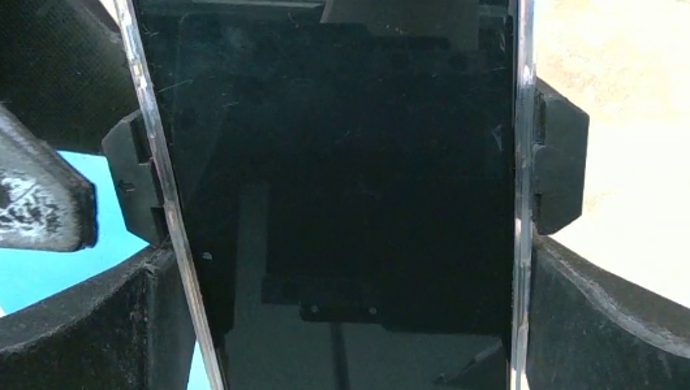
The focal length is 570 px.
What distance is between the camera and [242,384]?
5.05 inches

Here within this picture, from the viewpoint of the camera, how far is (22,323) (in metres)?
0.086

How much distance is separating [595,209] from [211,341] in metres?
0.248

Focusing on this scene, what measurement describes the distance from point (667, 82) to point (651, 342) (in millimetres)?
281

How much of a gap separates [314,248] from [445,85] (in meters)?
0.041

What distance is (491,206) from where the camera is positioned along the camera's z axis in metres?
0.108

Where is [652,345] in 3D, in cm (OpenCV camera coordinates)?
(4.2, 2.0, 7.5)

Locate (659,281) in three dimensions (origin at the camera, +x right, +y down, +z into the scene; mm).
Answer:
(167, 46, 294)

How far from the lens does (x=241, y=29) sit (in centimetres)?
9.7

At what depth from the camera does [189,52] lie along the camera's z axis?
0.325ft

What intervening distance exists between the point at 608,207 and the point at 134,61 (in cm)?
27.5

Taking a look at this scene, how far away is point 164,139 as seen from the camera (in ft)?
0.348

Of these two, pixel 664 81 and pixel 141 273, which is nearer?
pixel 141 273

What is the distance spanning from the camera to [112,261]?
0.359 meters

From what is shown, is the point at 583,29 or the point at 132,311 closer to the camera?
the point at 132,311

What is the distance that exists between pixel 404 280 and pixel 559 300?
0.031 metres

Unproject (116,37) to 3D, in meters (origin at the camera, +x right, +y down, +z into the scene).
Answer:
(-0.060, -0.042, 0.149)

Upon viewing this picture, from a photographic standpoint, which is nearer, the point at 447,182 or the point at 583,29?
the point at 447,182

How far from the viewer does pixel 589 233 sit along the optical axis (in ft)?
1.001

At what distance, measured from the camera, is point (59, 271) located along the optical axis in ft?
1.201
